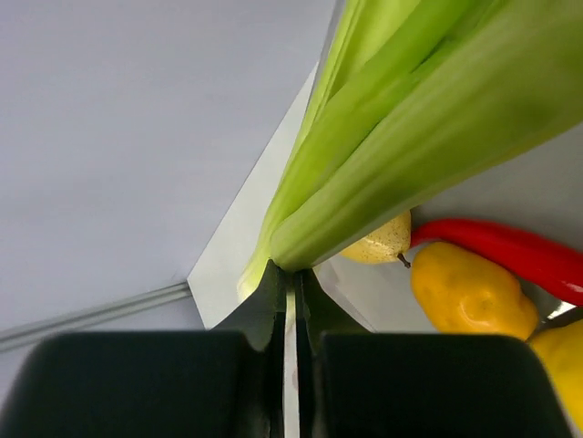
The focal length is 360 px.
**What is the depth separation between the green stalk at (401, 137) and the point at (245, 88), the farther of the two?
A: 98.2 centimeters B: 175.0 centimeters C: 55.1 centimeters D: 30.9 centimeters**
D: 30.9 centimeters

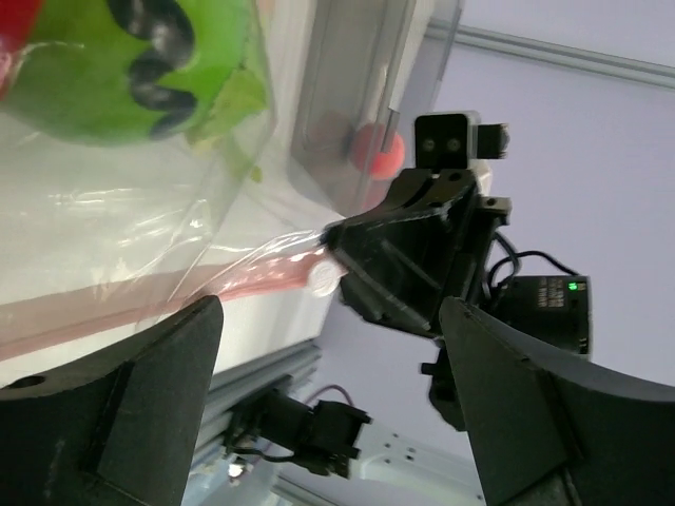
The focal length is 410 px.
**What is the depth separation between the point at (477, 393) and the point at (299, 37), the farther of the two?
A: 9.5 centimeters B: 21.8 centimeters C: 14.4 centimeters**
B: 21.8 centimeters

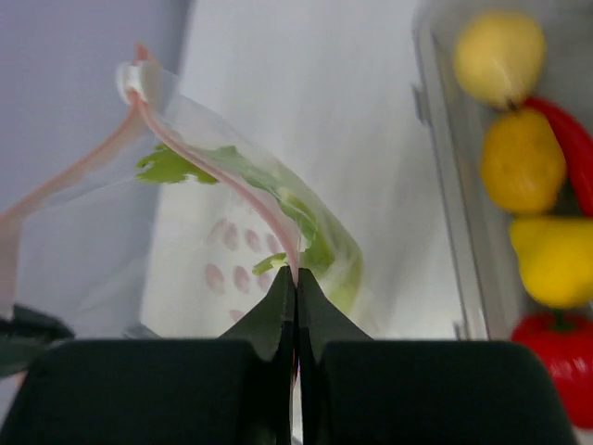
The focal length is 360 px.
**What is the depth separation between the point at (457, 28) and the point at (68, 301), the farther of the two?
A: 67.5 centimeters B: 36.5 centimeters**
B: 36.5 centimeters

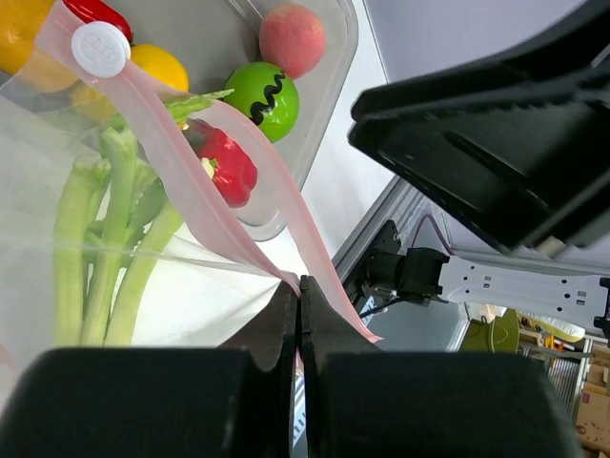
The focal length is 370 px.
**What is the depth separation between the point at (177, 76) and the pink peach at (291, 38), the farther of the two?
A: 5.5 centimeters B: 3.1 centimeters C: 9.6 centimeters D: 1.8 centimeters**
C: 9.6 centimeters

